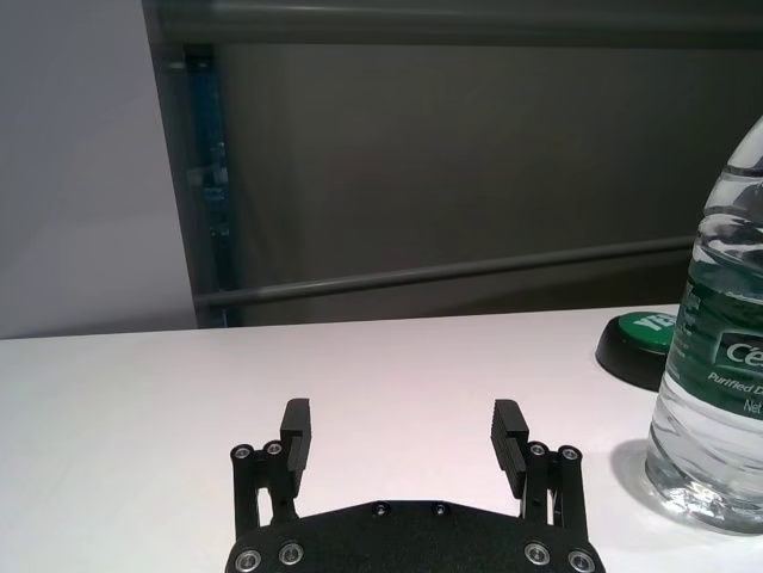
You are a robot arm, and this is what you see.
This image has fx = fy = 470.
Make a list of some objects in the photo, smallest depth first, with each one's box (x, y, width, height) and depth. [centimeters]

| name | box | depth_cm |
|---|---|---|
| clear plastic water bottle | [646, 118, 117, 416] | 22.7 |
| green push button | [618, 312, 58, 41] | 36.1 |

